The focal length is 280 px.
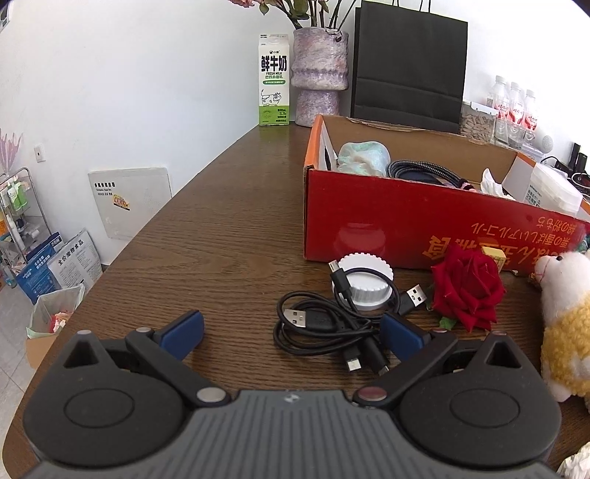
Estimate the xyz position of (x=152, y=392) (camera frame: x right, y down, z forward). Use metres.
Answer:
(-0.034, 0.036, 0.054)

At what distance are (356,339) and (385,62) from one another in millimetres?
591

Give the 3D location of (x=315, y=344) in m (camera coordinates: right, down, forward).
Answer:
(0.012, 0.052, 0.139)

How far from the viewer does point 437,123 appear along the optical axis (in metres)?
0.527

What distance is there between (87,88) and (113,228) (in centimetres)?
61.5

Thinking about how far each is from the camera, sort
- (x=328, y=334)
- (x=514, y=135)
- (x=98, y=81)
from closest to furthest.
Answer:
(x=328, y=334) < (x=514, y=135) < (x=98, y=81)

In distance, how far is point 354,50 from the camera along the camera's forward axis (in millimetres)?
483

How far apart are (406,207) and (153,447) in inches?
6.71

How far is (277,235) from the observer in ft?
0.763

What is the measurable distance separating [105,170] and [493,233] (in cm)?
114.8

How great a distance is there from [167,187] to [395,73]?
0.786 metres

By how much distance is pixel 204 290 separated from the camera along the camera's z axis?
18.0cm

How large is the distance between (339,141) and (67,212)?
1.352m

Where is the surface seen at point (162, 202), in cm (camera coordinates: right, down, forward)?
(-47.0, -15.9, 90.8)

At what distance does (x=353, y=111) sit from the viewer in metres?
0.556

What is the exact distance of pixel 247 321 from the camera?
0.160 m

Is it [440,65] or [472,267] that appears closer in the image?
[472,267]

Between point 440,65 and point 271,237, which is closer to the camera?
point 271,237

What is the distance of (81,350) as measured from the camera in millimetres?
70

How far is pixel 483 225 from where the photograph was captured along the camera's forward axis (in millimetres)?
159

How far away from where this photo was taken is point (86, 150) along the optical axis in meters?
0.816

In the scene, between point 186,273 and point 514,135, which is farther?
point 514,135

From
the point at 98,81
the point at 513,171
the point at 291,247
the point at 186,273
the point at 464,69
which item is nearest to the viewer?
the point at 186,273
